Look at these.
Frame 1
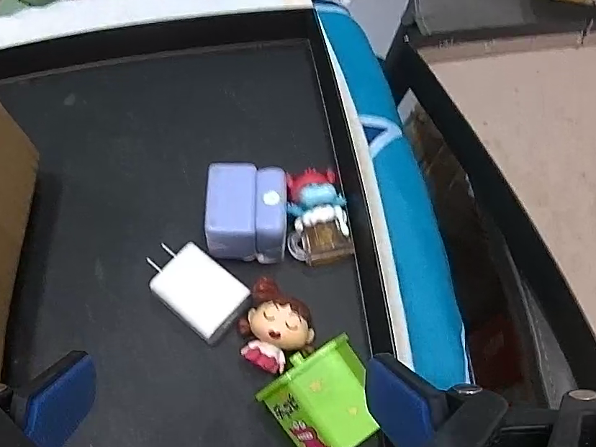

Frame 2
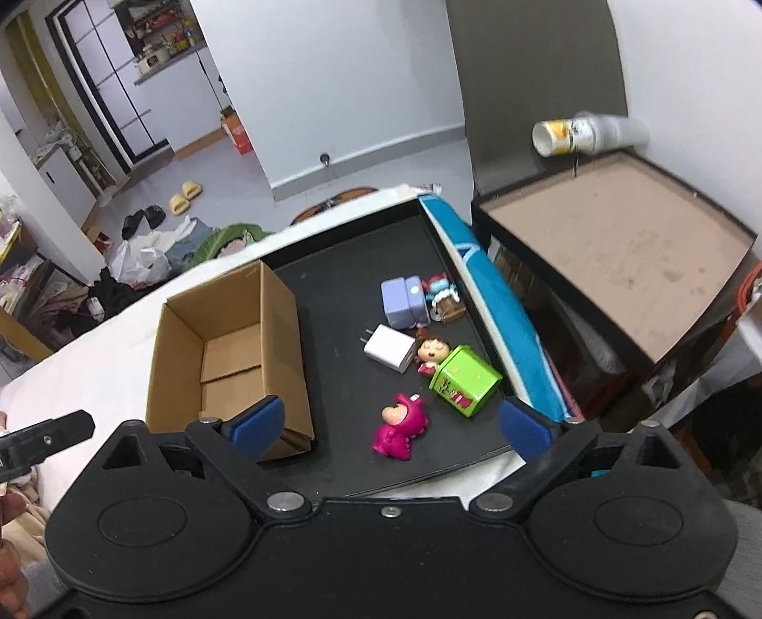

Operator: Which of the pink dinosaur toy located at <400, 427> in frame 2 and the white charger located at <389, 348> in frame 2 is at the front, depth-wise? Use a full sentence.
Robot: From the camera's viewpoint, the closer of the pink dinosaur toy located at <400, 427> in frame 2 and the white charger located at <389, 348> in frame 2 is the pink dinosaur toy.
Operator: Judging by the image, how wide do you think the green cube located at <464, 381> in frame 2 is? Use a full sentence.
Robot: The width across the green cube located at <464, 381> in frame 2 works out to 57mm.
